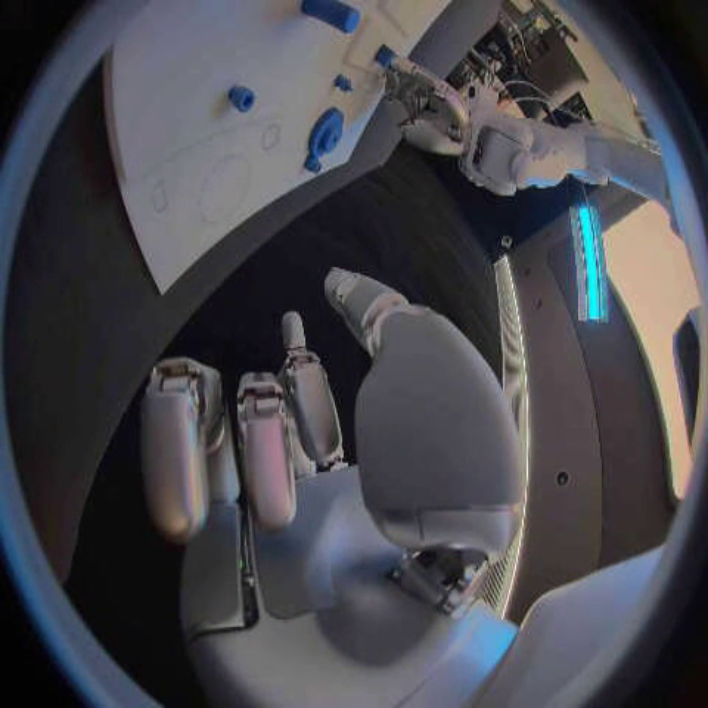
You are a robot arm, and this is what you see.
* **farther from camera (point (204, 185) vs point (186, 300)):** point (186, 300)
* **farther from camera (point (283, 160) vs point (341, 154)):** point (341, 154)
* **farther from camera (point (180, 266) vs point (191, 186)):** point (180, 266)
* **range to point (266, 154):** 15 centimetres
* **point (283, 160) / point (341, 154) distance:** 17 centimetres
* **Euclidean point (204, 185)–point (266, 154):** 7 centimetres
